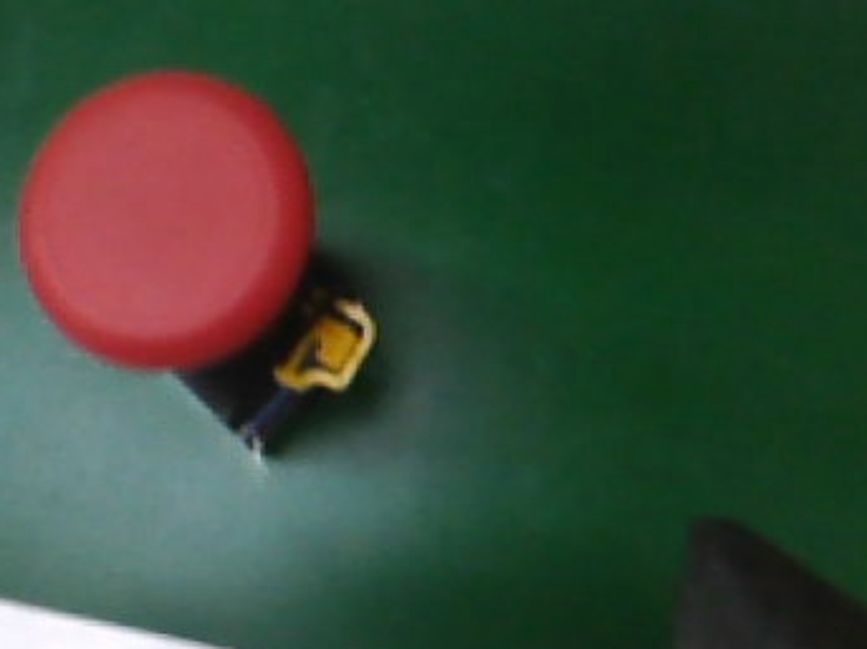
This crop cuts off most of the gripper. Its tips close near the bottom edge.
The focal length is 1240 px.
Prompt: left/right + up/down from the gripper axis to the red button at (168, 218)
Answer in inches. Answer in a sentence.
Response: To line the gripper up with the red button at (168, 218) in its own frame, it should move 0.6in left and 1.0in up.

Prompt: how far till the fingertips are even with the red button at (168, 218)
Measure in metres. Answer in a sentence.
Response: The axial distance from the jaws to the red button at (168, 218) is 0.053m.

